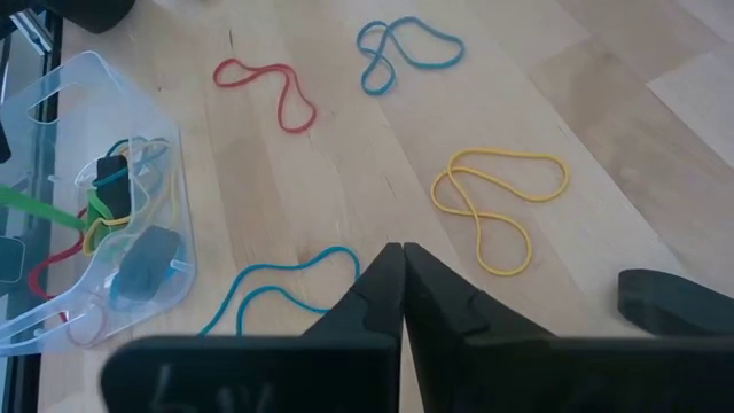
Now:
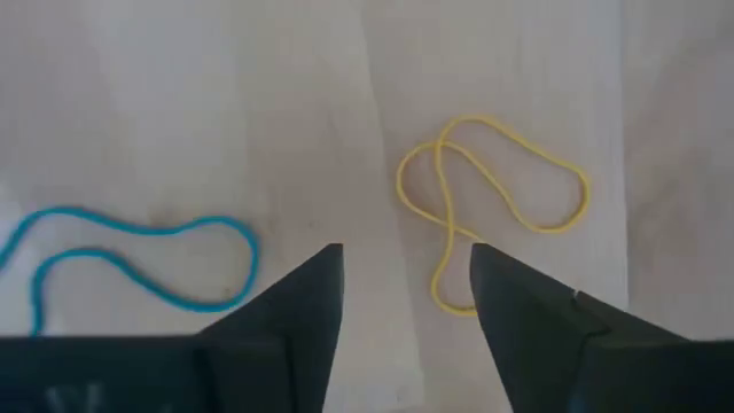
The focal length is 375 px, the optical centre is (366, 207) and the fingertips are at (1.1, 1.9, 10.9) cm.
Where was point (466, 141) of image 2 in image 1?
[467, 164]
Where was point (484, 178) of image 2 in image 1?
[486, 180]
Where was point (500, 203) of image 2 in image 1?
[505, 191]
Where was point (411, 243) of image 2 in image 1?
[452, 231]
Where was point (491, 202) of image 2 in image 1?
[497, 192]
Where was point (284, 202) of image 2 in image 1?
[369, 229]
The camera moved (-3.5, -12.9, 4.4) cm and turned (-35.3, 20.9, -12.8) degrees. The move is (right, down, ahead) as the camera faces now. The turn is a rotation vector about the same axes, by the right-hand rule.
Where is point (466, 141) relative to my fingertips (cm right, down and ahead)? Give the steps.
In image 1: (467, 164)
Lens distortion: small
With the camera's turn undone = (467, 164) rotated by (35.3, -20.9, 12.8) degrees = (373, -103)
Parallax in y = -103 - 141 = -244 px
Pixels from centre = -103 - 207 = -310 px
Depth = (focal length · move down - pixels from centre · move ahead) / parallax = (375 · (-12.9) - (-310) · 4.4) / (-244) = (-4837.5 - (-1364)) / (-244) = -3473.5 / (-244) = 14.2 cm
Right of the camera = (x - centre x) · depth / focal length = (466 - 366) · 14.2 / 375 = 3.8 cm
Down from the camera = (y - centre y) · depth / focal length = (141 - 207) · 14.2 / 375 = -2.5 cm
Offset = (right, down, depth) - fingertips = (3.8, -2.5, 14.2) - (1.1, 1.9, 10.9) = (2.7, -4.4, 3.3) cm
Between the fingers? no
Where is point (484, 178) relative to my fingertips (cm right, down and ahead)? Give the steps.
In image 1: (486, 180)
Lens distortion: small
With the camera's turn undone = (486, 180) rotated by (35.3, -20.9, 12.8) degrees = (388, -71)
Parallax in y = -71 - 178 = -249 px
Pixels from centre = -71 - 207 = -278 px
Depth = (focal length · move down - pixels from centre · move ahead) / parallax = (375 · (-12.9) - (-278) · 4.4) / (-249) = (-4837.5 - (-1223.2)) / (-249) = -3614.3 / (-249) = 14.5 cm
Right of the camera = (x - centre x) · depth / focal length = (484 - 366) · 14.5 / 375 = 4.6 cm
Down from the camera = (y - centre y) · depth / focal length = (178 - 207) · 14.5 / 375 = -1.1 cm
Offset = (right, down, depth) - fingertips = (4.6, -1.1, 14.5) - (1.1, 1.9, 10.9) = (3.5, -3.0, 3.6) cm
Between the fingers? no
